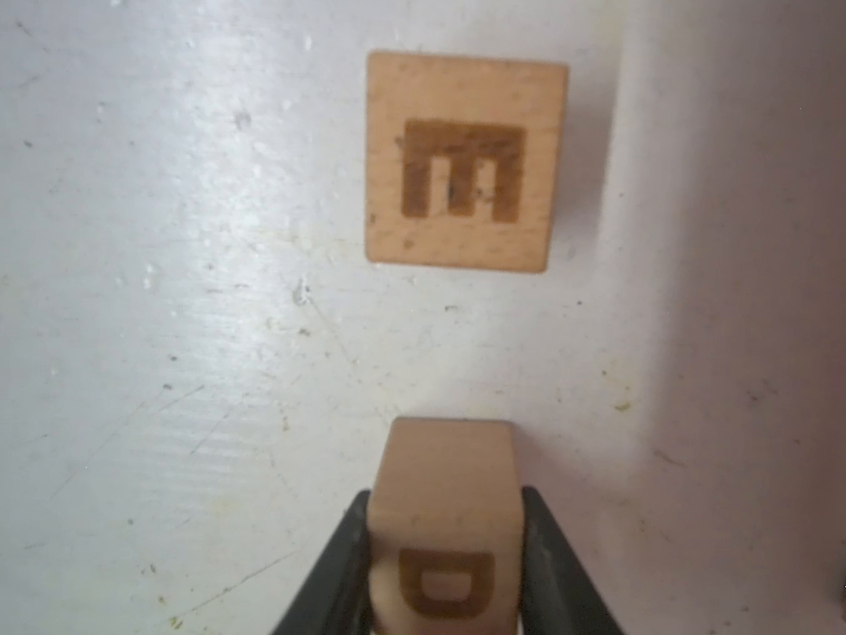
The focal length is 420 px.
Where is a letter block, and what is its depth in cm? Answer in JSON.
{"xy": [443, 509], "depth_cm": 7.9}
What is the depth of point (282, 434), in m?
0.110
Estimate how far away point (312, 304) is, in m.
0.102
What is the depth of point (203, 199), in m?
0.097
